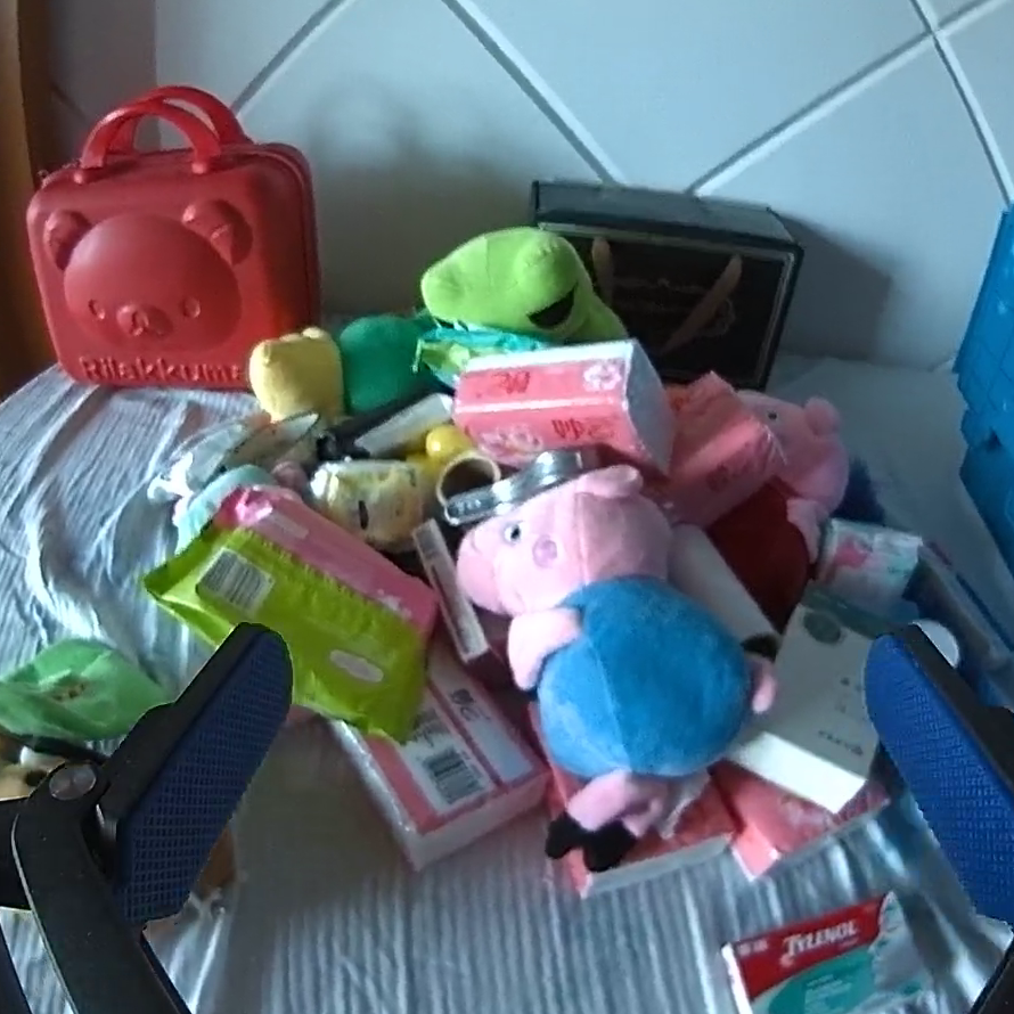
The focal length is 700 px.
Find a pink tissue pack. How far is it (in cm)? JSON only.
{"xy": [521, 405], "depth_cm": 41.0}
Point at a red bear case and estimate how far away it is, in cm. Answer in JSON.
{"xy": [166, 261], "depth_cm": 53.2}
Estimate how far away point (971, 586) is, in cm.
54.4
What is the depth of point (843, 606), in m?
0.422
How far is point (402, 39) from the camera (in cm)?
64.7
